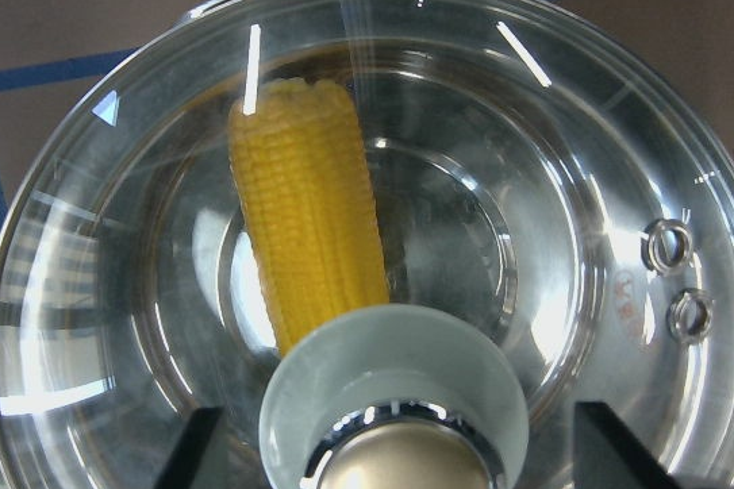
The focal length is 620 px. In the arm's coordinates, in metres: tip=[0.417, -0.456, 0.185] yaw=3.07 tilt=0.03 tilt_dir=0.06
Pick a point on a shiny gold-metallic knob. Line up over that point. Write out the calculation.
Shiny gold-metallic knob: pixel (400, 484)
Going straight down, the gripper lands at: (396, 422)
Error right in the picture: about 0.001 m
Error up in the picture: about -0.008 m
Picture right, in the arm's axes = (cos(yaw), sin(yaw)) = (cos(3.07), sin(3.07)) = (-0.997, 0.072)
Picture up, in the arm's axes = (-sin(yaw), cos(yaw)) = (-0.072, -0.997)
Move = error right * picture right + error up * picture up = 0.001 * (-0.997, 0.072) + (-0.008) * (-0.072, -0.997) = (0.000, 0.008) m
Target = tip + move = (0.417, -0.456) + (0.000, 0.008) = (0.417, -0.448) m
Distance to move = sqrt(0.000^2 + 0.008^2) = 0.008 m
Lined up before the move (within 0.02 m)? 0.008 < 0.02, so yes
